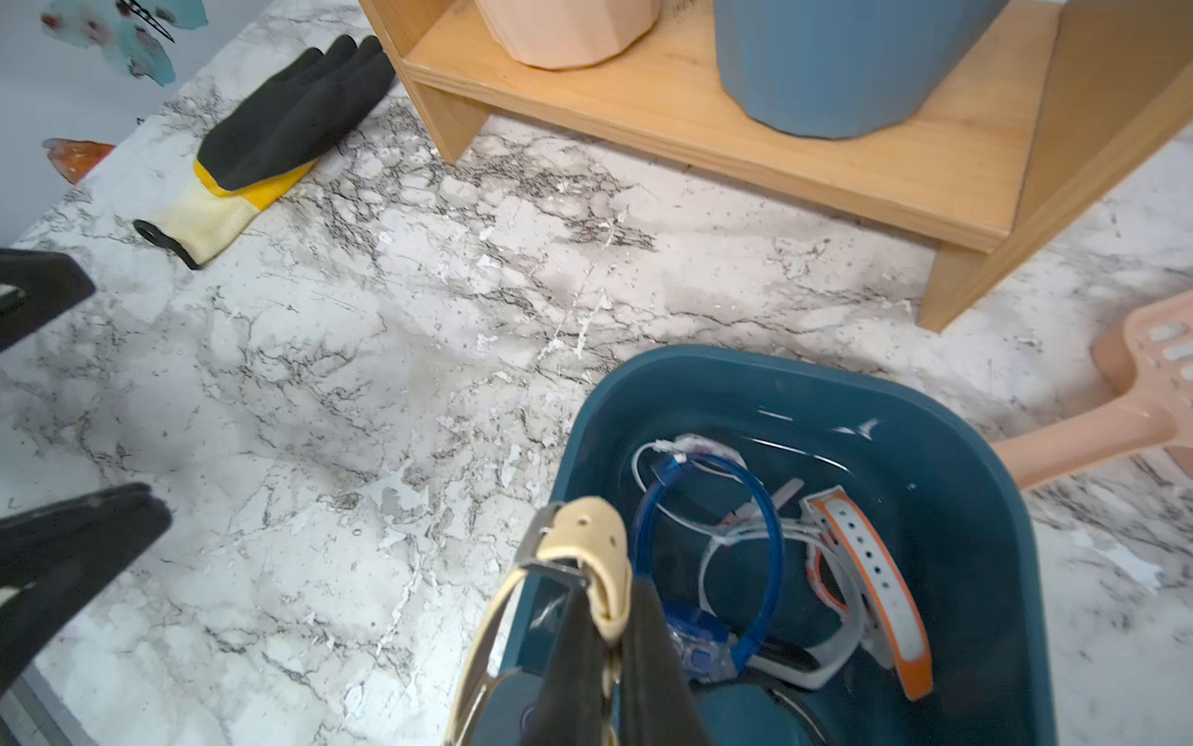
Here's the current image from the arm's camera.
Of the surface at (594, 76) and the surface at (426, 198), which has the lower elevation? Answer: the surface at (426, 198)
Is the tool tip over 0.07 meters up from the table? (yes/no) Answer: yes
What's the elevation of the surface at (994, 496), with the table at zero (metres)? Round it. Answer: 0.07 meters
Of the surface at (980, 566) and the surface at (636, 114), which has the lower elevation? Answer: the surface at (980, 566)
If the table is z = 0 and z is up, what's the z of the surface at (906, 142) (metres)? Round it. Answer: 0.08 meters
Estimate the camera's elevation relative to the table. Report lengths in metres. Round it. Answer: 0.23 meters
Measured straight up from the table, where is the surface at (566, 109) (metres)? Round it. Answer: 0.08 meters
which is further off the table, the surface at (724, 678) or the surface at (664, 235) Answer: the surface at (724, 678)
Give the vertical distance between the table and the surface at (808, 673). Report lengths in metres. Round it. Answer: 0.02 meters
